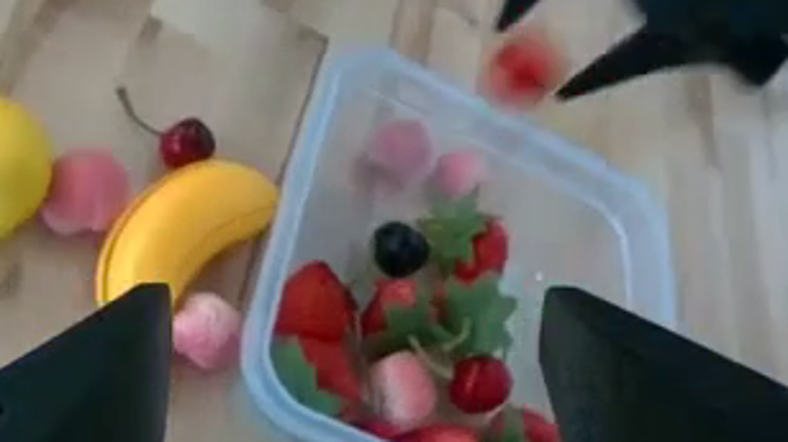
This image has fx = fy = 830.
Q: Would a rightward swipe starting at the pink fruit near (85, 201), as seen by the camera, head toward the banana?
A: yes
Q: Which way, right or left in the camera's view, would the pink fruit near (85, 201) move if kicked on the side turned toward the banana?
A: left
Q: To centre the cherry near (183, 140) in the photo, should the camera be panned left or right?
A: left
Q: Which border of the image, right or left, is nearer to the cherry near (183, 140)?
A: left
